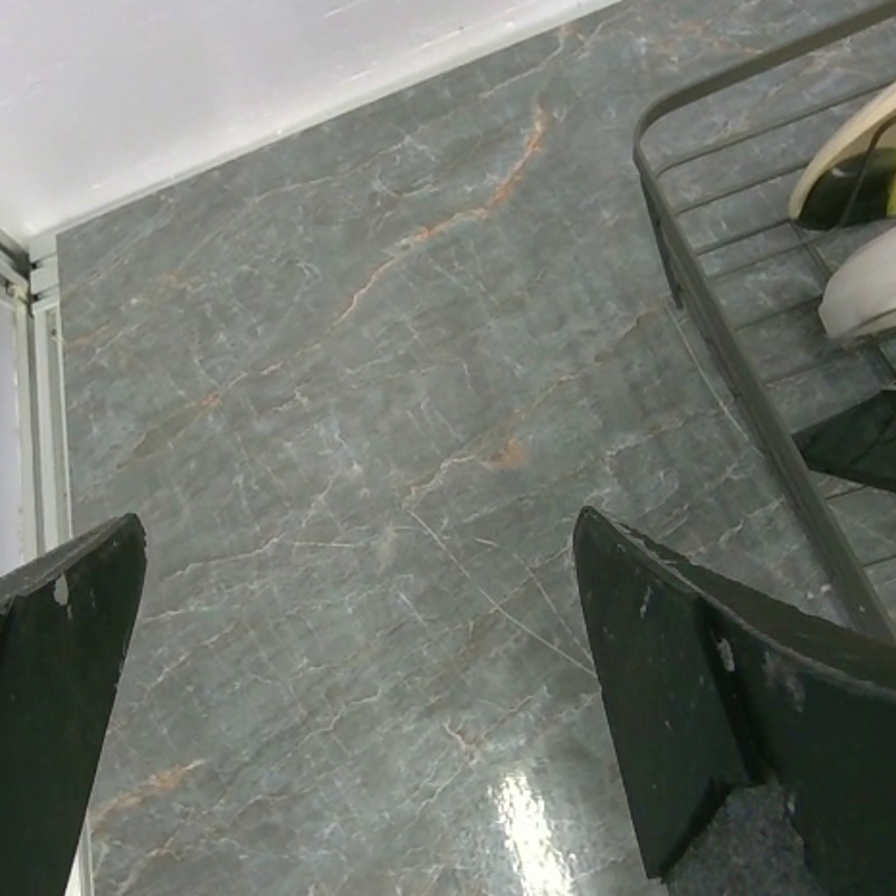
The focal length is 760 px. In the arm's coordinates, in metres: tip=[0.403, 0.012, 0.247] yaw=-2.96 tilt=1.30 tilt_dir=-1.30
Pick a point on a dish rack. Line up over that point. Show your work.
Dish rack: pixel (746, 272)
Spot straight below the gripper: (524, 665)
Gap right in the picture ≈ 0.132 m
Gap up in the picture ≈ 0.186 m
Picture right, in the arm's axes = (cos(yaw), sin(yaw)) = (cos(-2.96), sin(-2.96)) = (-0.984, -0.181)
Picture up, in the arm's axes = (-sin(yaw), cos(yaw)) = (0.181, -0.984)
Move = gap right × picture right + gap up × picture up = 0.132 × (-0.984, -0.181) + 0.186 × (0.181, -0.984) = (-0.096, -0.207) m
Goal = tip + move = (0.403, 0.012) + (-0.096, -0.207) = (0.307, -0.195) m
Length of the move = √((-0.096)² + (-0.207)²) = 0.228 m
Lined up to begin with (within 0.02 m)? 0.228 ≥ 0.02, so no
